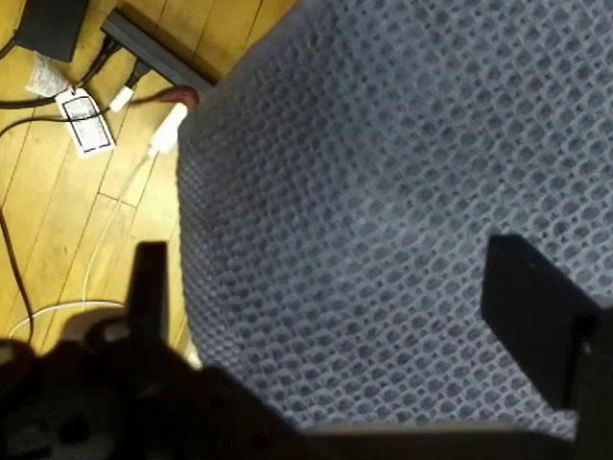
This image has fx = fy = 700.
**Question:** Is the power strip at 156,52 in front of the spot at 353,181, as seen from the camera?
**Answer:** No.

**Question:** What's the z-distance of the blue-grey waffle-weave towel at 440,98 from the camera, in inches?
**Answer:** About 7.3 inches.

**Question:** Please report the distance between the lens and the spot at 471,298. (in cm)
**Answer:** About 19.7 centimetres.

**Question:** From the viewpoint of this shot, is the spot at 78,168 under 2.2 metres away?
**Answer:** Yes.

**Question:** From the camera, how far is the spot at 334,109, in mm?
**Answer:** About 186 millimetres.

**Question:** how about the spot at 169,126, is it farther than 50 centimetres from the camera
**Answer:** Yes.

